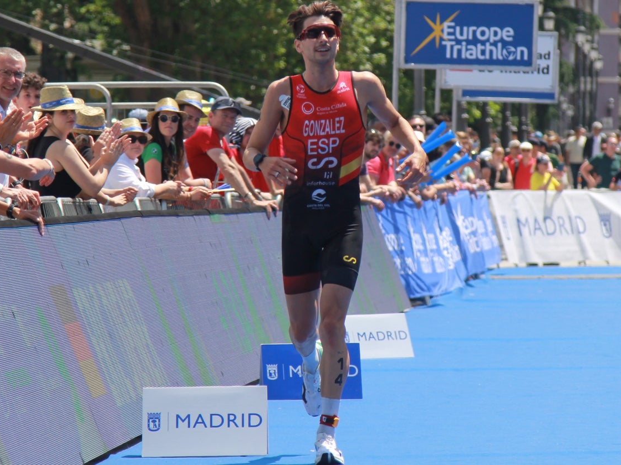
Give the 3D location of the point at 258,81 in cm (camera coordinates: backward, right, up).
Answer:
(-5632, -135, 390)

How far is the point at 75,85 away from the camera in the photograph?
2398cm

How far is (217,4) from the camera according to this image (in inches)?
2140

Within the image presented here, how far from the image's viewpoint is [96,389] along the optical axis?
10847 mm

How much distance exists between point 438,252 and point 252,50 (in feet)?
86.8

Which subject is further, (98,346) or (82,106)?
(82,106)

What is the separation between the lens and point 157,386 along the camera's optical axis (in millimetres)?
12511

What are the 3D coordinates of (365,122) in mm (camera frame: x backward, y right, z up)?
(-11983, 302, 605)

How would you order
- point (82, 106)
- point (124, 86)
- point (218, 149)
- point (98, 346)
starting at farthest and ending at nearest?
point (124, 86)
point (218, 149)
point (82, 106)
point (98, 346)

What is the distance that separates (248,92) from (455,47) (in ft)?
66.4

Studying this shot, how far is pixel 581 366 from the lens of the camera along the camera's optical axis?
17821mm

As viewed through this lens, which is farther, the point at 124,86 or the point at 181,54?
the point at 181,54

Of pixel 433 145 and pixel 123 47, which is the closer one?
pixel 433 145

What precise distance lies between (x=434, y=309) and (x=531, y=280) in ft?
27.0

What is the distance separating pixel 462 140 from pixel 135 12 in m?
17.1

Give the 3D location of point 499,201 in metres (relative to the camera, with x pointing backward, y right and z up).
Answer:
(-40.02, 3.45, 0.57)

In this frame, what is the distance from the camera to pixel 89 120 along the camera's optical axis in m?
16.7

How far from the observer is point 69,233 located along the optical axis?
1104 centimetres

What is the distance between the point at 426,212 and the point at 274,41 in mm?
27374

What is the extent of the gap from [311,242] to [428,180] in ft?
58.0

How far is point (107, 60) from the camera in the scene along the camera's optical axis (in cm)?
3132

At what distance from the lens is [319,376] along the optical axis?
12.5 metres

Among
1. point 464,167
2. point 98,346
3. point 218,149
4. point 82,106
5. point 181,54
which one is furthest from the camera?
point 181,54
